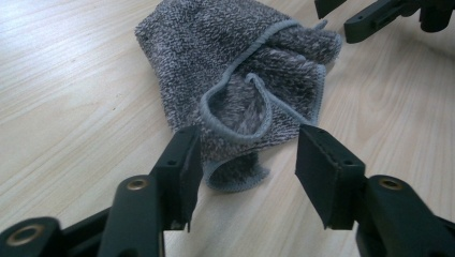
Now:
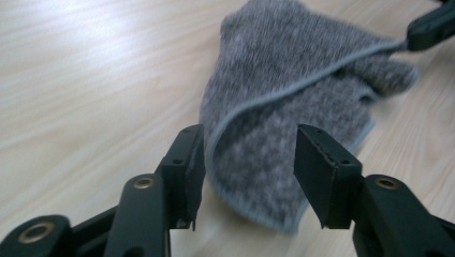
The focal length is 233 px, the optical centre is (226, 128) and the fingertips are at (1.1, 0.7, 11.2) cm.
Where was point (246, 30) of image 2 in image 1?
[162, 35]
